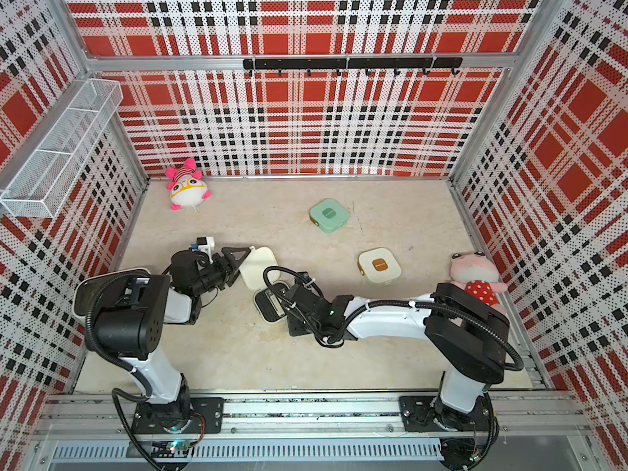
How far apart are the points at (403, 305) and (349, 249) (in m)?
0.509
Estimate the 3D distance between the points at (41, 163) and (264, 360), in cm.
68.5
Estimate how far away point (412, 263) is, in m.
1.011
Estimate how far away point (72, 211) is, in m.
0.876
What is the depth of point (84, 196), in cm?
93.4
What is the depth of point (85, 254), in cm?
93.0
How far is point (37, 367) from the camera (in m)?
0.746
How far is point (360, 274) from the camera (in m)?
0.978
